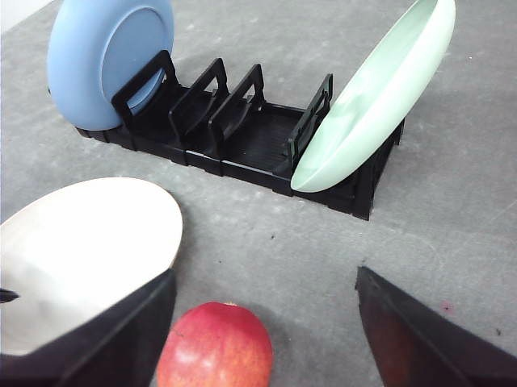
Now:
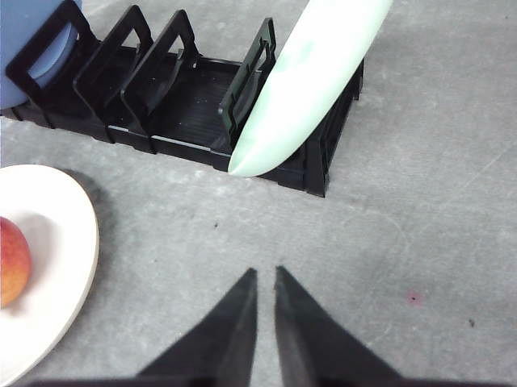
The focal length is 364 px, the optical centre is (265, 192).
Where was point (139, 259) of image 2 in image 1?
[205, 259]
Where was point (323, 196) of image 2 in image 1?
[367, 219]
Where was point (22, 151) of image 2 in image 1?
[107, 166]
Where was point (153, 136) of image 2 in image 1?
[223, 161]
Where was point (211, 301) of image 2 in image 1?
[267, 298]
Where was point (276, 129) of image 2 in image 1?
[347, 148]
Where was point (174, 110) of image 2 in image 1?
[239, 143]
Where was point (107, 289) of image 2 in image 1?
[177, 281]
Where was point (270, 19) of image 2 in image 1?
[331, 75]
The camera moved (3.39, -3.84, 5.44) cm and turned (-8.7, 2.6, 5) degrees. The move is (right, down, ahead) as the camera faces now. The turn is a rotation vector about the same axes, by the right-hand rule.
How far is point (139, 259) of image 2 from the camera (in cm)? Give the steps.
Match in image 1: (205, 259)
Lens distortion: small
With the camera's turn undone = (205, 259) rotated by (8.7, -2.6, -5) degrees = (193, 209)
Parallax in x = 193 - 139 = 54 px
Pixels from centre = 193 - 265 = -72 px
Depth = (focal length * move right - pixels from centre * move ahead) / parallax = (364 * 3.39 - (-72) * 5.44) / 54 = (1233.96 - (-391.68)) / 54 = 1625.64 / 54 = 30.1 cm
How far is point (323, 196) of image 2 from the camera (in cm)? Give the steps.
Match in image 1: (367, 219)
Lens distortion: small
With the camera's turn undone = (367, 219) rotated by (8.7, -2.6, -5) degrees = (349, 155)
Parallax in y = 155 - 196 = -41 px
Pixels from centre = 155 - 192 = -37 px
Depth = (focal length * move down - pixels from centre * move ahead) / parallax = (364 * (-3.84) - (-37) * 5.44) / (-41) = (-1397.76 - (-201.28)) / (-41) = -1196.48 / (-41) = 29.2 cm
